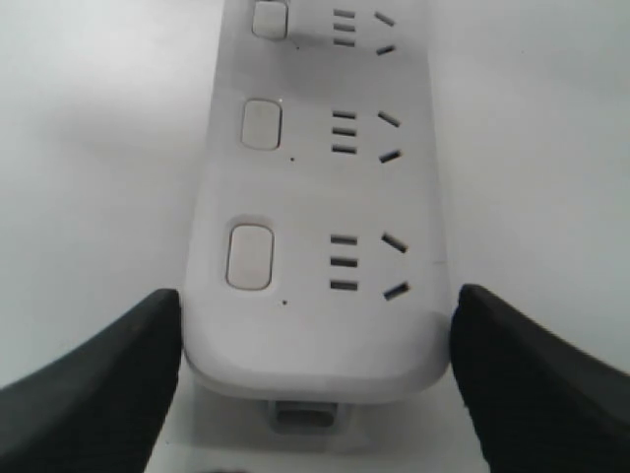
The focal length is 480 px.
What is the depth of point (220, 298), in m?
0.111
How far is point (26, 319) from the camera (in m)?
0.141
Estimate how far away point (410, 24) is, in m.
0.162
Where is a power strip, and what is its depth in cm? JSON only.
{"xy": [316, 291], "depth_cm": 11.4}
